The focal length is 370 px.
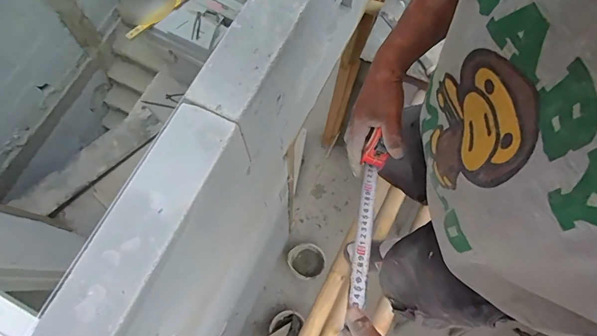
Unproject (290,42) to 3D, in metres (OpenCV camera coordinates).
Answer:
(-0.013, -0.218, 0.636)

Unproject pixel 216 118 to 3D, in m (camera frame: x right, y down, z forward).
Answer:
(-0.128, -0.077, 0.574)

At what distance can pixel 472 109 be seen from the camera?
316mm

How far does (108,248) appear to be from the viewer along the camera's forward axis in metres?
0.514

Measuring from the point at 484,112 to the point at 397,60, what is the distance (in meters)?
0.190

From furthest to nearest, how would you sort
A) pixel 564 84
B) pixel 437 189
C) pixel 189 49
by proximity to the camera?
pixel 189 49 > pixel 437 189 > pixel 564 84

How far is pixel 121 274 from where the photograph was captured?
0.504 meters

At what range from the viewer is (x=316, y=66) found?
965 millimetres

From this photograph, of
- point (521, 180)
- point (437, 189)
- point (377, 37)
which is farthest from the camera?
point (377, 37)

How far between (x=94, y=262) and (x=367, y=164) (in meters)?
0.408

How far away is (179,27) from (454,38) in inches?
104.06

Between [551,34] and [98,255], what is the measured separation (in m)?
0.554

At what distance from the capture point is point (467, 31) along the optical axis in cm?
29.1

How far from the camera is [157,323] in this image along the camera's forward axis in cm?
64.5

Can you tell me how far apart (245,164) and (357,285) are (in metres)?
0.375

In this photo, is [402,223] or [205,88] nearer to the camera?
[205,88]

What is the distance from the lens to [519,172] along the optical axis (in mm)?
247

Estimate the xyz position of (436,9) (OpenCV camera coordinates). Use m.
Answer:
(0.160, -0.183, 0.425)

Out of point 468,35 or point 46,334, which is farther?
point 46,334

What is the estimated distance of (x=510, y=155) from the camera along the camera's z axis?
26.1 centimetres

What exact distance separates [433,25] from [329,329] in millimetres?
1024

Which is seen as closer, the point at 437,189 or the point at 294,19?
the point at 437,189

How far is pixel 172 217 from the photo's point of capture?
53.1 cm
